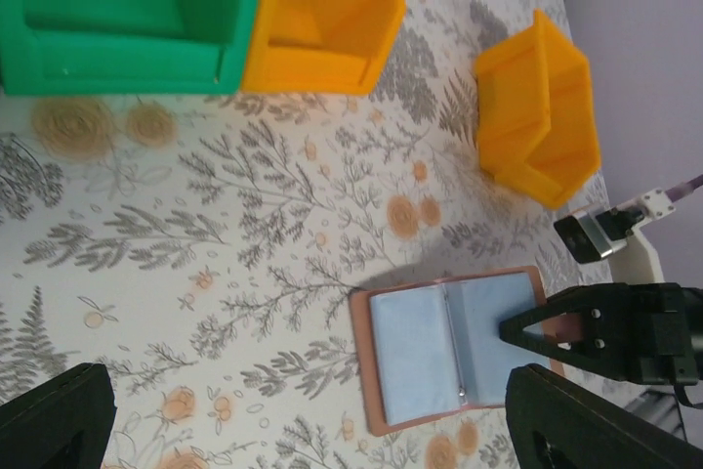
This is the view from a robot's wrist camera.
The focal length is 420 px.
[request] fingertips to the green plastic bin at [80, 46], forward component along the gripper's pointing direction only in millimetres?
[reply] 137 mm
[request] How much lateral travel brings the tool tip in line with the green plastic bin at [80, 46] in millimetres?
[reply] left 105 mm
